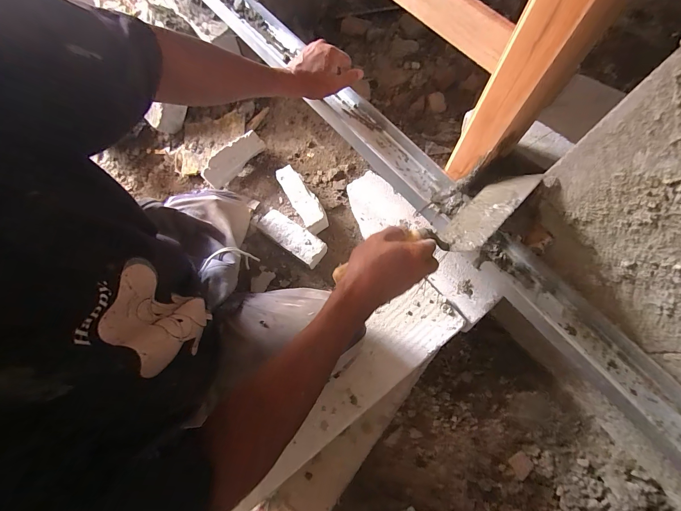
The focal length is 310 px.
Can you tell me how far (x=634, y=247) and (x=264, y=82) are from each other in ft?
1.704

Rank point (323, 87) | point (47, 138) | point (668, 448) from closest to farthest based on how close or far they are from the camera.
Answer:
point (47, 138) < point (668, 448) < point (323, 87)

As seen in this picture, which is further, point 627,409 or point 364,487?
point 364,487

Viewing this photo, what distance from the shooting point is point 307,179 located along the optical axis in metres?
0.892

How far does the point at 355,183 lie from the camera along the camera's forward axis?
2.228ft

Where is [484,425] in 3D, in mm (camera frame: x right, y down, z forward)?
(318, 377, 685)

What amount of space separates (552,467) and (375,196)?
0.679m

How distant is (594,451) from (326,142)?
96.7 cm

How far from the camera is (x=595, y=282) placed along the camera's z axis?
1.386 feet

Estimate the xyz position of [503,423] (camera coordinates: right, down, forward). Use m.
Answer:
(0.358, 0.369, 0.680)

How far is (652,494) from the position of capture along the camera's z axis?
0.597m

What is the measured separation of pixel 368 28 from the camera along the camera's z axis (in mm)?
1035

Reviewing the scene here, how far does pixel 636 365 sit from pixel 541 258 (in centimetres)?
18.5

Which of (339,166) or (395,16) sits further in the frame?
(395,16)

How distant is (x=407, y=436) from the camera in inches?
26.46

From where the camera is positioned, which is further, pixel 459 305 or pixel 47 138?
pixel 459 305

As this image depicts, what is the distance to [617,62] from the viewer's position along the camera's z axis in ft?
3.299

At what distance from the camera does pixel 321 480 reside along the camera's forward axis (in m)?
0.599

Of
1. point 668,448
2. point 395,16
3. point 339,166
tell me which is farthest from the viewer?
point 395,16

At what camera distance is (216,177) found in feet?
2.696

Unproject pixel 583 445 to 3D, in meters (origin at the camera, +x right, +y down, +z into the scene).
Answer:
(0.505, 0.395, 0.641)

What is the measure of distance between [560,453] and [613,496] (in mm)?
105

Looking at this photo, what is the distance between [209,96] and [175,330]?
31.4 cm
